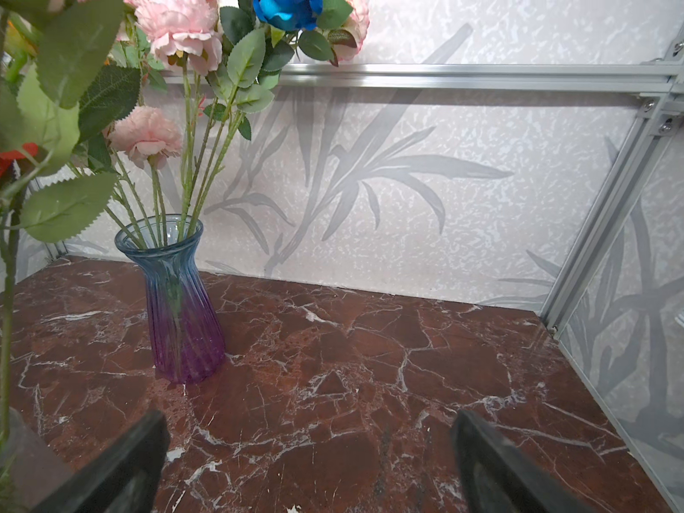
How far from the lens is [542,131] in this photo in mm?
513

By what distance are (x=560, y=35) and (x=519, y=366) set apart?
0.464m

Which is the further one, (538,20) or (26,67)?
(538,20)

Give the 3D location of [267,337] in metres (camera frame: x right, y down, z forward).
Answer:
(-0.136, 0.136, 0.505)

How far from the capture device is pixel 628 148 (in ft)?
1.640

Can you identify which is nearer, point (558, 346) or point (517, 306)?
point (558, 346)

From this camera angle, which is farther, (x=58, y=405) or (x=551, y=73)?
(x=551, y=73)

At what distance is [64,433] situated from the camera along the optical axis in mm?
332

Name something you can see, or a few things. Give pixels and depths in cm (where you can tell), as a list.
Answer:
- blue-to-purple vase [179,306]: 35.4 cm
- blue rose [287,12]

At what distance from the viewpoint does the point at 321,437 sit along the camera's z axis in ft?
1.219

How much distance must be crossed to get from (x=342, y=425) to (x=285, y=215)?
39.4 cm

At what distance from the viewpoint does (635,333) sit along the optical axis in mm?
490

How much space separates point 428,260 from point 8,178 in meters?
0.615

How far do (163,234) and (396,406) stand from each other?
0.391 metres

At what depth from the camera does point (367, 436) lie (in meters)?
0.381

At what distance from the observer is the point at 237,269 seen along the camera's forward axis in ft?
2.259

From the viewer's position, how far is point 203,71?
0.283m

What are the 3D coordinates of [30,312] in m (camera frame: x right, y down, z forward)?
(-0.613, 0.103, 0.494)
